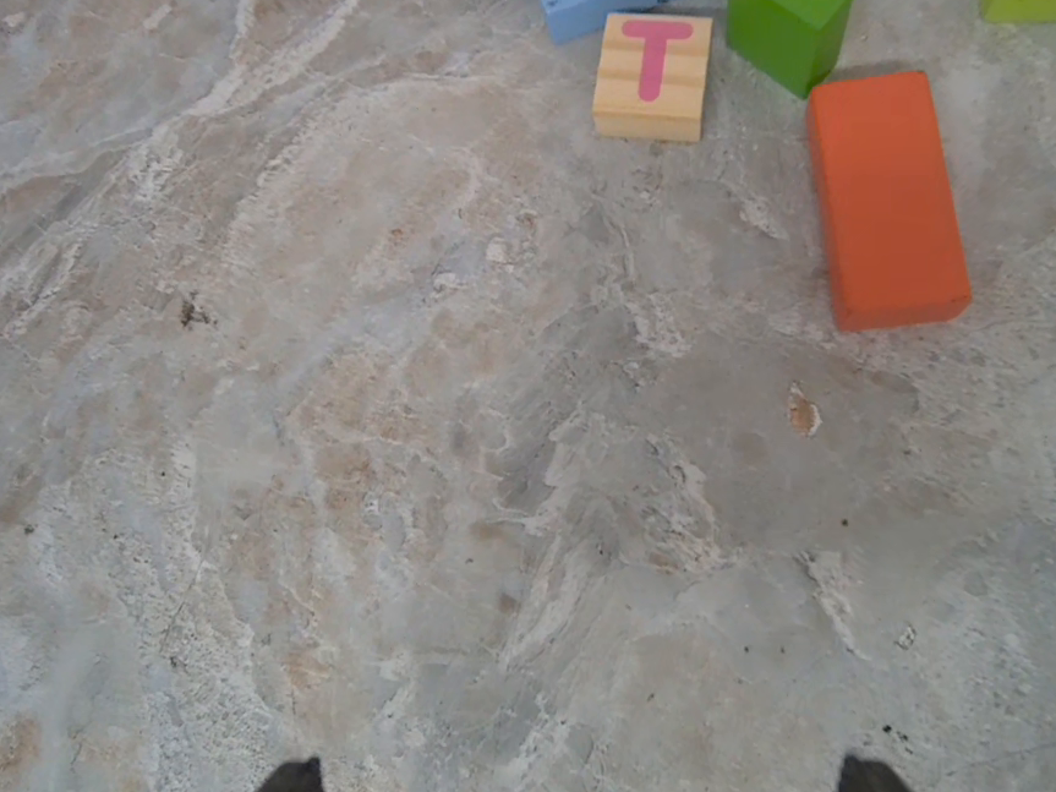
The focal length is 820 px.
Toward which side of the frame must the red-orange wooden brick at pixel <890, 218> be moved to get to the plain tan wooden block at pixel <654, 45>? Say left or right. -> Left
Considering the gripper fingers open to 2cm, is the red-orange wooden brick at pixel <890, 218> too wide to fit between them? -> Yes
Up or down: where is the red-orange wooden brick at pixel <890, 218> in the image relative to the plain tan wooden block at pixel <654, 45>? -> Down
The gripper's maximum opening is 1.7cm. Is the plain tan wooden block at pixel <654, 45> narrow enough to go between the fingers? -> No
